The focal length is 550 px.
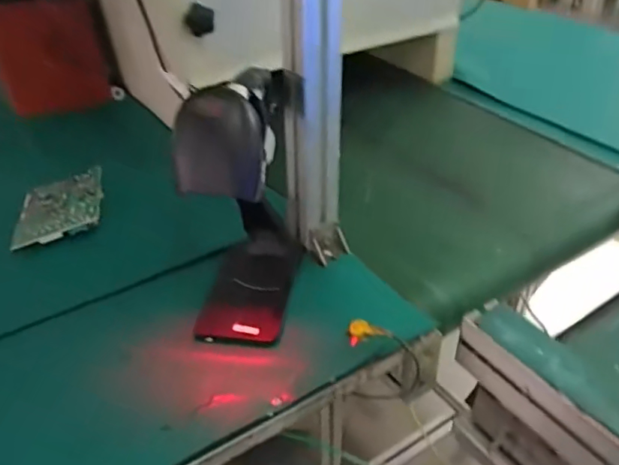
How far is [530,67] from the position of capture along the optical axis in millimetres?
1011

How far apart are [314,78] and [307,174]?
0.309 ft

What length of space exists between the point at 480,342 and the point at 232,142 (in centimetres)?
27.3

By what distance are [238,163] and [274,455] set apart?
4.294 feet

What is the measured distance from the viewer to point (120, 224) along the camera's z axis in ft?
3.53

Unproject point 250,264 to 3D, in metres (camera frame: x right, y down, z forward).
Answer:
(-0.061, 0.035, 0.575)

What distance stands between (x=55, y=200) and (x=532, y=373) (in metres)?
0.56

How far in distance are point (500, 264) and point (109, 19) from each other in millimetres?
720

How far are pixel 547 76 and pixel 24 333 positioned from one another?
0.92 m

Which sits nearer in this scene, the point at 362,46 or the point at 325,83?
the point at 325,83

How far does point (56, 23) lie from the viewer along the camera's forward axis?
0.91m

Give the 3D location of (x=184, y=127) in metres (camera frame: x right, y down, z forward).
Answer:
(-0.092, -0.076, 0.418)

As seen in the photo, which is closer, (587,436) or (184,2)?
(587,436)

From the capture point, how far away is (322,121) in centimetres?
52.8

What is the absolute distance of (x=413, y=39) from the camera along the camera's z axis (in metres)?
0.94

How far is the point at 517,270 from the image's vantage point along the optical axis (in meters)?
0.59

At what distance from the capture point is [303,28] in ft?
1.61

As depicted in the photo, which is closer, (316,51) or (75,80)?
(316,51)

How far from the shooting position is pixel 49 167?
38.18 inches

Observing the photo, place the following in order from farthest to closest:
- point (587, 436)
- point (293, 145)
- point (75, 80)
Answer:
1. point (75, 80)
2. point (293, 145)
3. point (587, 436)

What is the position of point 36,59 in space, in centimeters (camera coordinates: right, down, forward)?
(-42.9, -26.7, 91.2)

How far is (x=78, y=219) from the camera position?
62.8 centimetres

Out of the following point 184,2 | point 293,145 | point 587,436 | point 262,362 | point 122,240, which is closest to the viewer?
point 587,436
